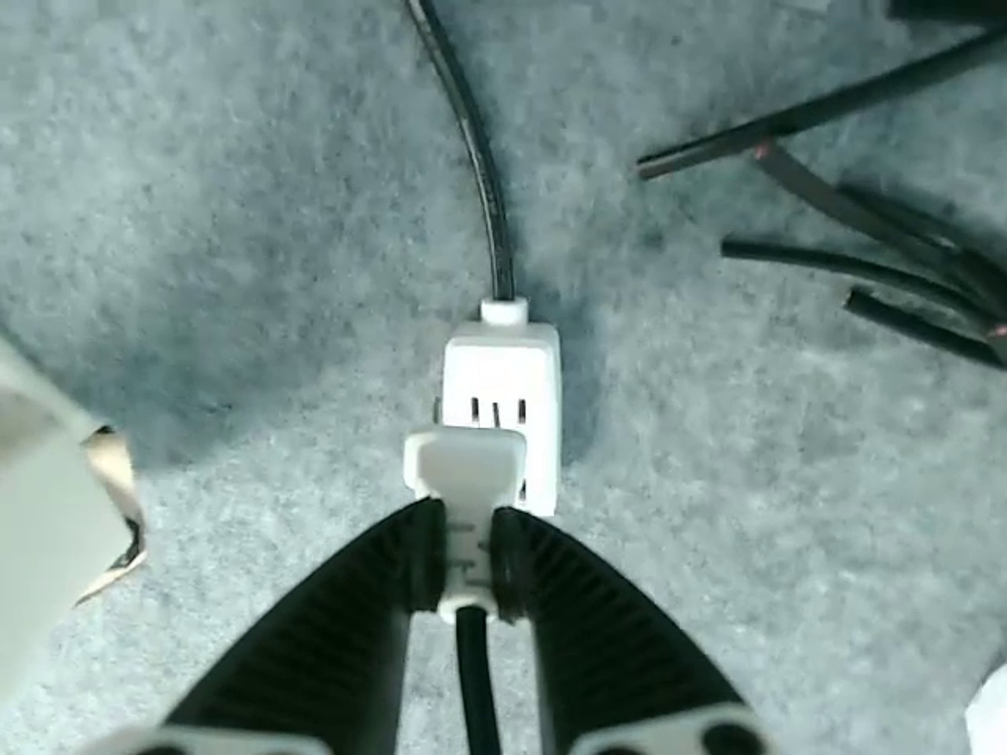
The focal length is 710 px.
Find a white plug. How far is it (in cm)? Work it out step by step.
Position in the image: (501, 357)
Opposite edges: (441, 408), (560, 408)
Span in pixels = 560 - 441 = 119 px
Physical span ~ 3.0 cm
Depth = focal length * physical span / span in pixels = 710 * 3.0 / 119 = 17.9 cm
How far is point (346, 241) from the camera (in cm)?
18.0
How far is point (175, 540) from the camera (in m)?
0.227
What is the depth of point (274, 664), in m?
0.086
